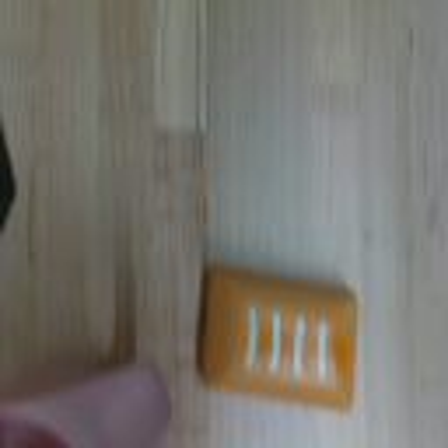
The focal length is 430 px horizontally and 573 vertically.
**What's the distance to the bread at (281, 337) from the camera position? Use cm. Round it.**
25 centimetres

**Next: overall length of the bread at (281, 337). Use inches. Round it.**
4 inches

